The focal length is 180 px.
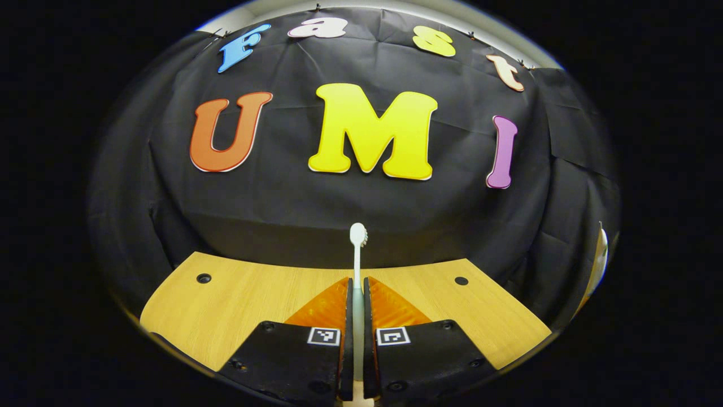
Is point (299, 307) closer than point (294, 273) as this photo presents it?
Yes

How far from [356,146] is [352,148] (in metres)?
0.012

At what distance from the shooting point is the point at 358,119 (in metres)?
0.415

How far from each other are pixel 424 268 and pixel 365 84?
659 mm

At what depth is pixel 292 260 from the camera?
467 mm

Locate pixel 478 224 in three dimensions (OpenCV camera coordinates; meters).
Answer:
(0.411, 0.069, 0.529)

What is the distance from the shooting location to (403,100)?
411mm

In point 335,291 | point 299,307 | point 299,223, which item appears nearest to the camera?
point 335,291

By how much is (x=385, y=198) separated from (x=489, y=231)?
0.424 metres

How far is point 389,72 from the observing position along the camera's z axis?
39.0 cm

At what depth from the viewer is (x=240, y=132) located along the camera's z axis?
367mm

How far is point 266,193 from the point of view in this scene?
41.5 cm

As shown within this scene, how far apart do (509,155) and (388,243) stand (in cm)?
54.8

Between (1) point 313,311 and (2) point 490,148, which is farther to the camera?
(2) point 490,148

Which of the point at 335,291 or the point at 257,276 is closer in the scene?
the point at 335,291

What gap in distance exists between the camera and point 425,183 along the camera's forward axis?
475mm

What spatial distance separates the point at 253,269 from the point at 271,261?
0.066 metres

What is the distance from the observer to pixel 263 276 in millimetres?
409

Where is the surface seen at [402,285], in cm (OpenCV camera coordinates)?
(11.7, 24.5, 44.9)

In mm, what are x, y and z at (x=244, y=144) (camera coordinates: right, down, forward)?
(-303, -185, 378)

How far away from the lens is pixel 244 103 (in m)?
0.351

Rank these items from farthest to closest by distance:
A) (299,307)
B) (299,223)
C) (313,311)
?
(299,223) → (299,307) → (313,311)

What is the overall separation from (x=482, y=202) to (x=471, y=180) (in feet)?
0.346
